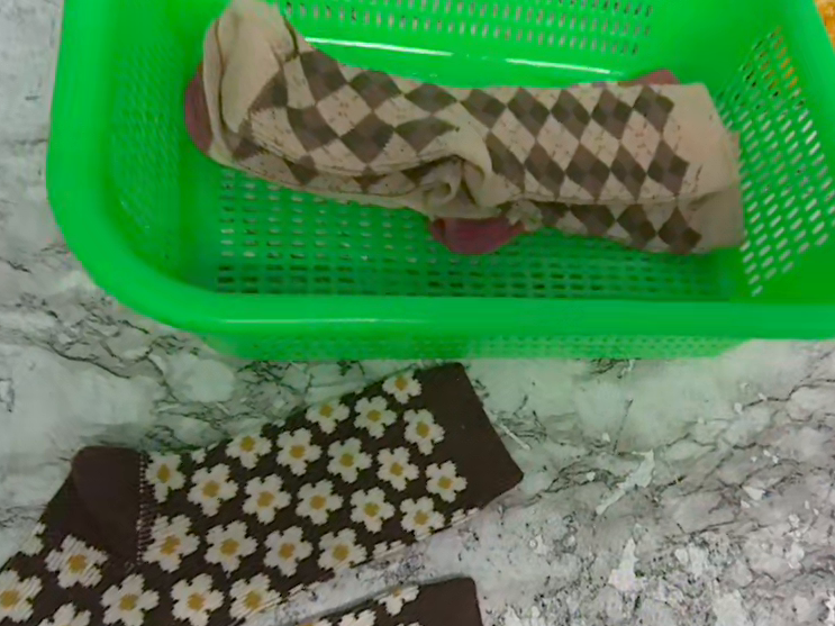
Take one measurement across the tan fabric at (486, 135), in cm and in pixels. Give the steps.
Real span ≈ 29.2 cm
Edges: (203, 79), (740, 185)
Span in pixels = sqrt((740 - 203)^2 + (185 - 79)^2) = 547 px
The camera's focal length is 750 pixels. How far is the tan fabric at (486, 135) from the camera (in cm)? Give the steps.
Distance from the camera = focal length * real span / span in pixels = 750 * 29.2 / 547 = 40.0 cm
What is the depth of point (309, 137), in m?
0.368
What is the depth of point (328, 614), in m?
0.324
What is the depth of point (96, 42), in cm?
29.3
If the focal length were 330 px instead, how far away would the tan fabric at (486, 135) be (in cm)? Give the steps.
Distance from the camera = focal length * real span / span in pixels = 330 * 29.2 / 547 = 17.6 cm
